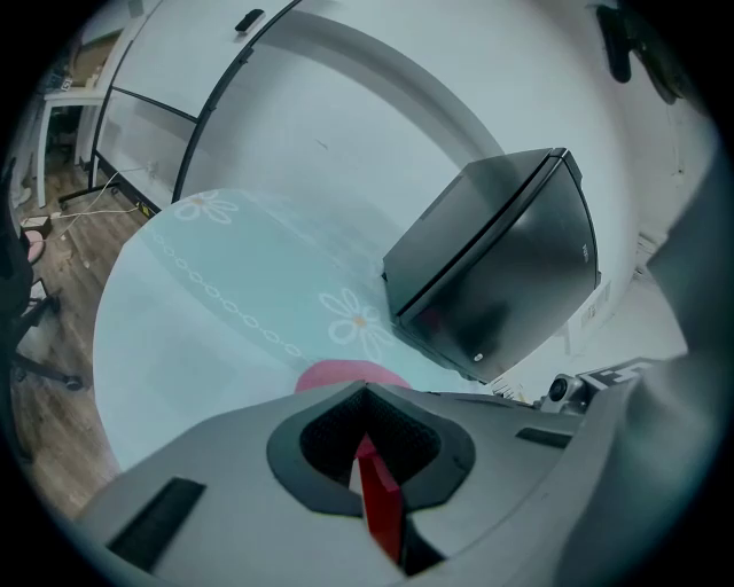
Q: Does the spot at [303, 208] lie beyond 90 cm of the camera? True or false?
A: false
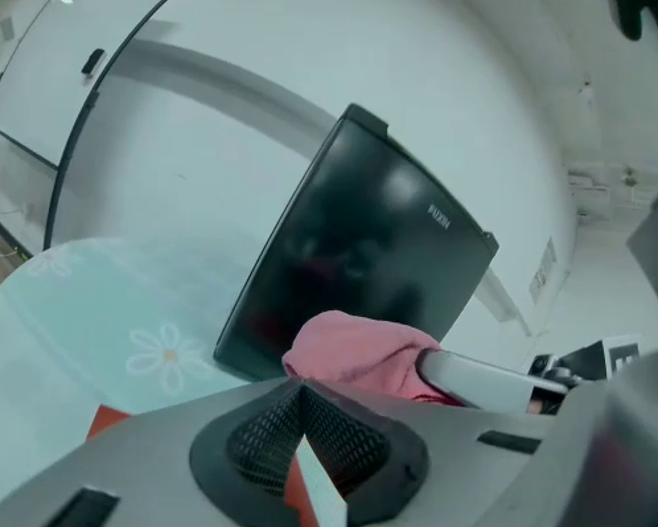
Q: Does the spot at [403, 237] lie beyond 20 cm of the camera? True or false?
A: true
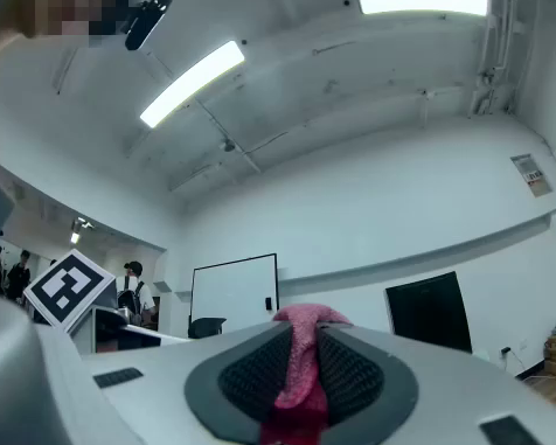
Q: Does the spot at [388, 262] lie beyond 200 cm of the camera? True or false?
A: false
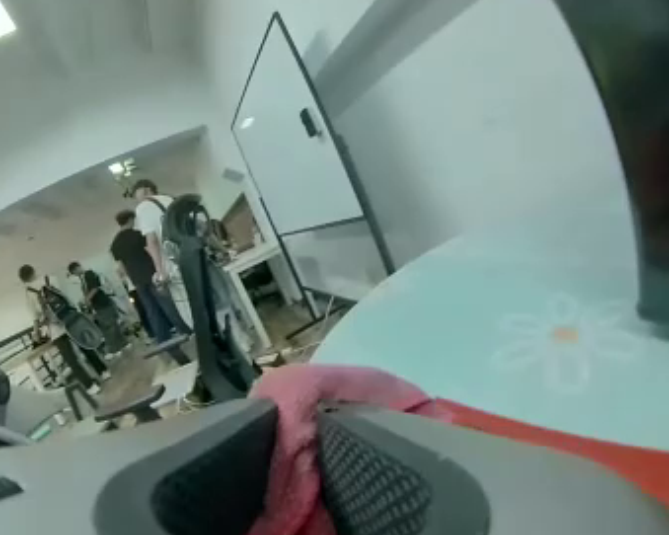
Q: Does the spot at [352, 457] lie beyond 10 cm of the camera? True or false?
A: false
